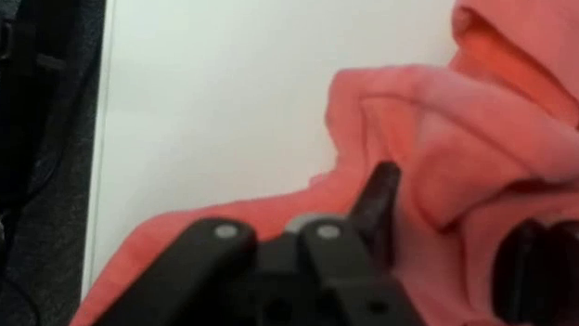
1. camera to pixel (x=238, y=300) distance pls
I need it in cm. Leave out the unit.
11.1
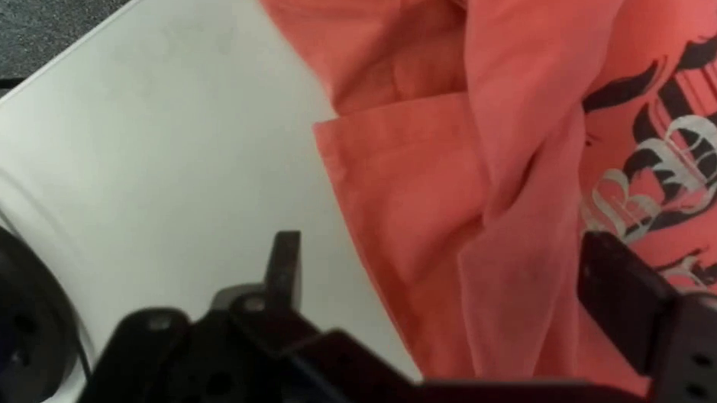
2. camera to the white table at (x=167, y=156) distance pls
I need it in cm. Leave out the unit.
28.7
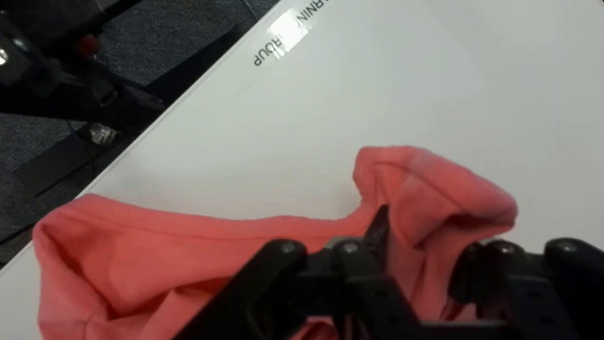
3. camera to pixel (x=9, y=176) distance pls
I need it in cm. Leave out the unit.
101.2
